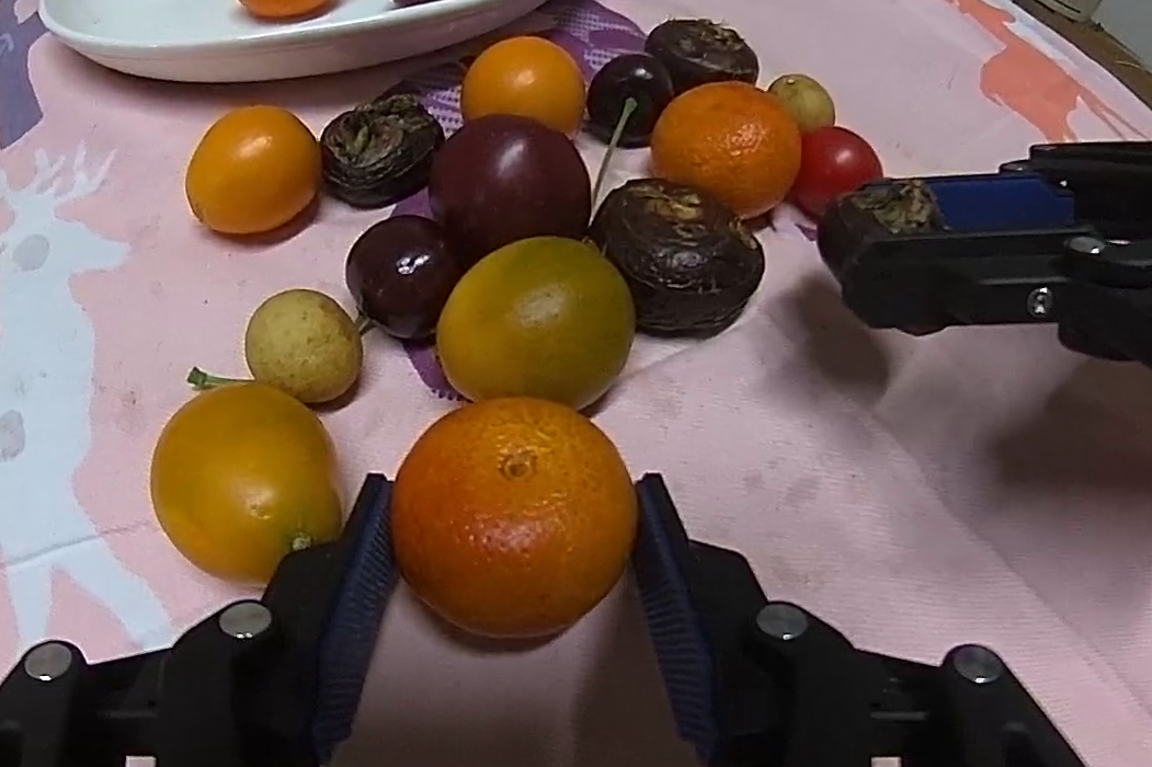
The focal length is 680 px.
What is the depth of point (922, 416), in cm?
14.9
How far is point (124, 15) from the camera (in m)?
0.25
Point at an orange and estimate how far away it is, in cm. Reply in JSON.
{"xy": [515, 516], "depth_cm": 10.1}
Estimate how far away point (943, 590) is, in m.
0.12
